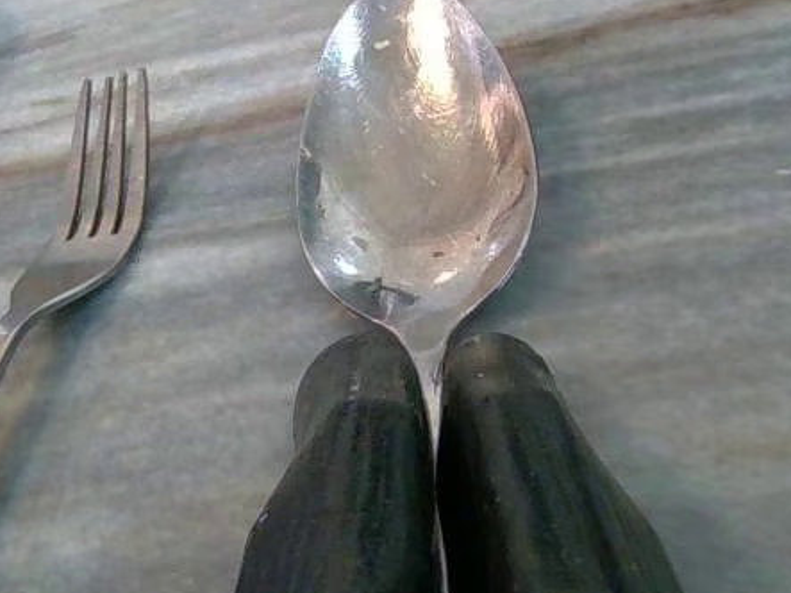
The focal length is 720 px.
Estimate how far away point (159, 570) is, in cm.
10.3
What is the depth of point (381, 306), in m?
0.12
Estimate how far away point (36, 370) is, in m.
0.14
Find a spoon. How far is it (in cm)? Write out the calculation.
Position in the image: (416, 156)
Edges: (297, 198), (532, 216)
Size in the image = √((532 − 297)² + (216 − 198)²) = 236 px
Actual size ≈ 4.4 cm
Depth = focal length × actual size ÷ size in the image = 720 × 4.4 ÷ 236 = 13.4 cm
